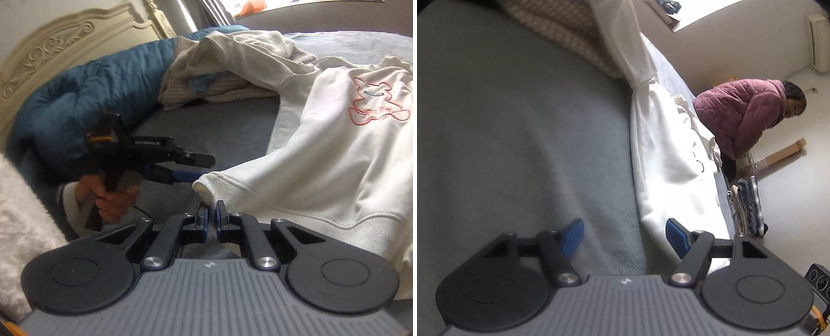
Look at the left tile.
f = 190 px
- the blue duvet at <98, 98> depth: 59 cm
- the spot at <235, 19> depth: 148 cm
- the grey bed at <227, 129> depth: 44 cm
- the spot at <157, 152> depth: 26 cm
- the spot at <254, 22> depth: 141 cm
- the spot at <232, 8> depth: 149 cm
